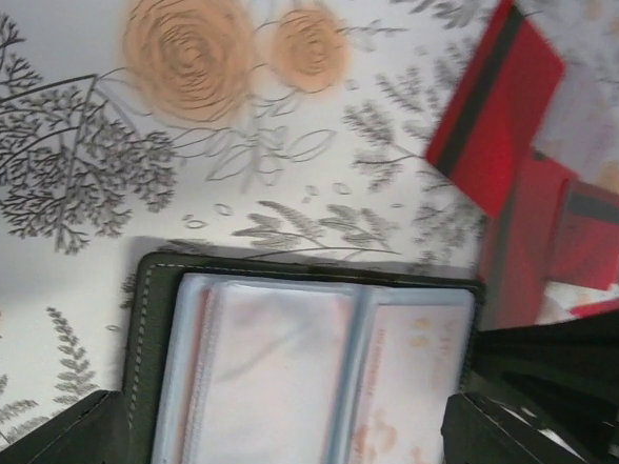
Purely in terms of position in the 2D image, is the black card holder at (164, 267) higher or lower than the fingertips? Higher.
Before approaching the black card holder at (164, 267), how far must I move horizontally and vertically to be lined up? 37 mm left, then 10 mm up.
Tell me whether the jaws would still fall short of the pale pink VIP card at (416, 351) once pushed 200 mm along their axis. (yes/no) No.
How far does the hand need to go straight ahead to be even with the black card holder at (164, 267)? 49 mm.
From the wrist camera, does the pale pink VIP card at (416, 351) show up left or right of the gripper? Right.
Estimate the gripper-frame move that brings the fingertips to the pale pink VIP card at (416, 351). 53 mm right, then 46 mm down, then 82 mm forward.
